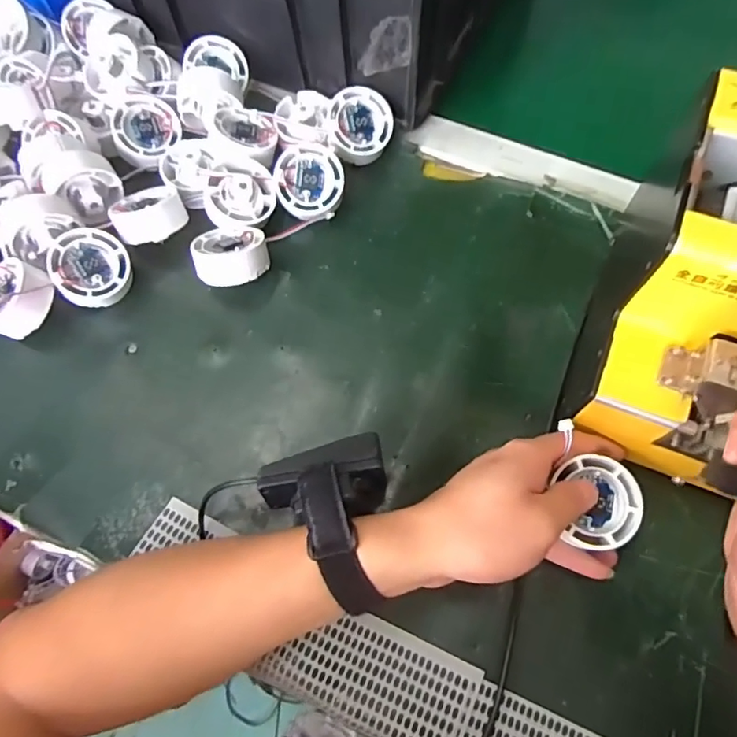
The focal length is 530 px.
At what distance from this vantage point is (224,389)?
0.389 meters

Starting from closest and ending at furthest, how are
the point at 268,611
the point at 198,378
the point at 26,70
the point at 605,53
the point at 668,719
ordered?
the point at 268,611 < the point at 668,719 < the point at 198,378 < the point at 26,70 < the point at 605,53

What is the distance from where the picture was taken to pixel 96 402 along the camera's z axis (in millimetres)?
389

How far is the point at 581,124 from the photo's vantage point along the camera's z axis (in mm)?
1046

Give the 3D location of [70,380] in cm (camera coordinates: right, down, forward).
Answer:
(-22.1, 0.9, 39.5)

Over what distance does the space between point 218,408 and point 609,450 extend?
26.3cm

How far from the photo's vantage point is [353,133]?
44.5cm

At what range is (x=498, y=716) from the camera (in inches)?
11.57

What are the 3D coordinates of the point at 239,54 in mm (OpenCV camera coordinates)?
(-114, -276, 475)

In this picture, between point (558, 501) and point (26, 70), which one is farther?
point (26, 70)

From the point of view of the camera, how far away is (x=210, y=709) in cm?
95.8

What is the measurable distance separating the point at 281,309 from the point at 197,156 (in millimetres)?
151

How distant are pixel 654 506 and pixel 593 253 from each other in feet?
0.643

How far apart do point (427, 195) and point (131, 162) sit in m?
0.253

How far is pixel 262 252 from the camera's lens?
1.310 ft

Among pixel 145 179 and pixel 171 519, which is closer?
pixel 171 519

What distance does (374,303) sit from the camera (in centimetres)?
41.3

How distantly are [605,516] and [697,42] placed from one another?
983 mm

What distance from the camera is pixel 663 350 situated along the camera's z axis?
0.296m

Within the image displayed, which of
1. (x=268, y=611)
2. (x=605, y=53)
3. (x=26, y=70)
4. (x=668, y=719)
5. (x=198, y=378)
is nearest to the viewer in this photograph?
(x=268, y=611)

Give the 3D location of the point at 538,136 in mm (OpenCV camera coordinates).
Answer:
(338, -461, 1067)

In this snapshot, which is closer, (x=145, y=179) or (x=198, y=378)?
(x=198, y=378)

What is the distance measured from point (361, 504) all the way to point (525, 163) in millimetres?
331
